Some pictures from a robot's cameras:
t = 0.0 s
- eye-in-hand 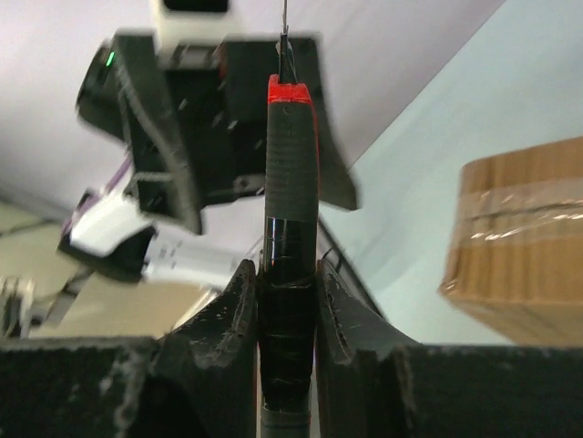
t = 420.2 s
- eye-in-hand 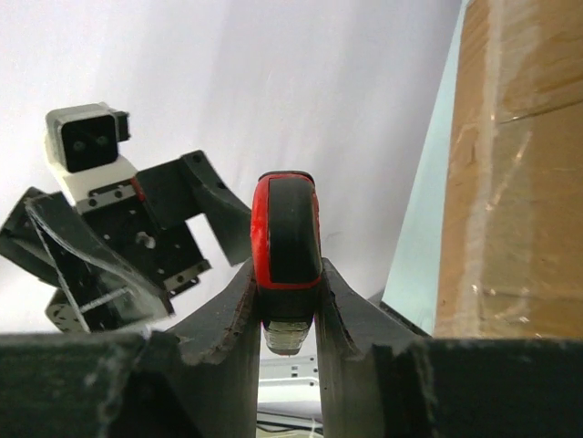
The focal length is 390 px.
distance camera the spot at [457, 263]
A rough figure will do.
Approximately 249mm.
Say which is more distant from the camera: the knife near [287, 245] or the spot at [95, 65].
The spot at [95, 65] is more distant.
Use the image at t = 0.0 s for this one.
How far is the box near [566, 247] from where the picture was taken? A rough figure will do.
That's 270mm.
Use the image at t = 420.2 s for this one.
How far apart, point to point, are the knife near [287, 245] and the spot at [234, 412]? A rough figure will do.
Close to 43mm.
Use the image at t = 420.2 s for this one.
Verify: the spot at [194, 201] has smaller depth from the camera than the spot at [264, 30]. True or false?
true
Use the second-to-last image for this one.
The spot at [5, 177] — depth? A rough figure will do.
It's 703mm away.
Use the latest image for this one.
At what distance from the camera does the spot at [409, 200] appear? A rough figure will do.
Approximately 869mm.
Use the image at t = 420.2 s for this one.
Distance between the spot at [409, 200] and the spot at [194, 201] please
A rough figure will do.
~649mm
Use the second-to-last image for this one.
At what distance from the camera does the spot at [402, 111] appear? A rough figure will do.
About 860mm from the camera.
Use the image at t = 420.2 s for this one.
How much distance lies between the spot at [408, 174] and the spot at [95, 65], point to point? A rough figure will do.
I get 667mm.
